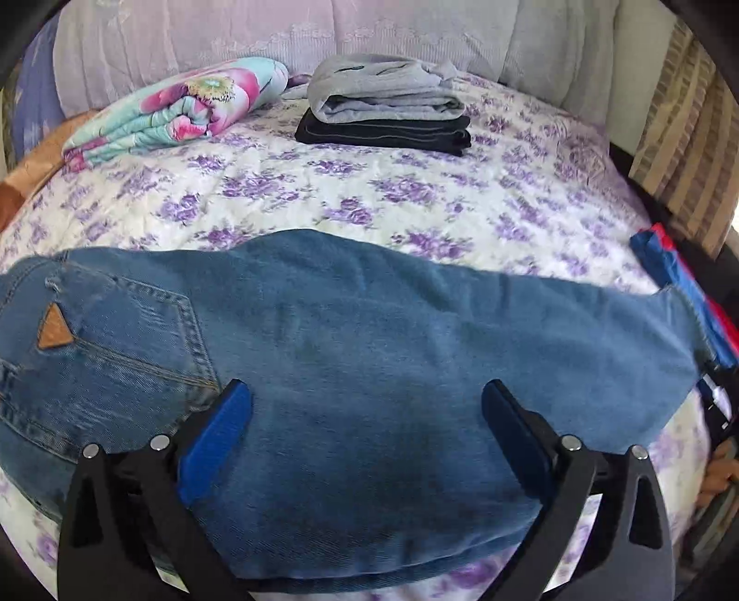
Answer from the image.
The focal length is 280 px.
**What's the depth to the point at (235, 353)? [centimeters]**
11 cm.

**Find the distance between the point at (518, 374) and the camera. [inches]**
5 in.

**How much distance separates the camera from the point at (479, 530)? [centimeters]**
8 cm.

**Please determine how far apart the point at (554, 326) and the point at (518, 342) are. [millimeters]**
32 mm.

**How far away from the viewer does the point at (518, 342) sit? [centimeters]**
14 cm.

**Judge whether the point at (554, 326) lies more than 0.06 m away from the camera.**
Yes.

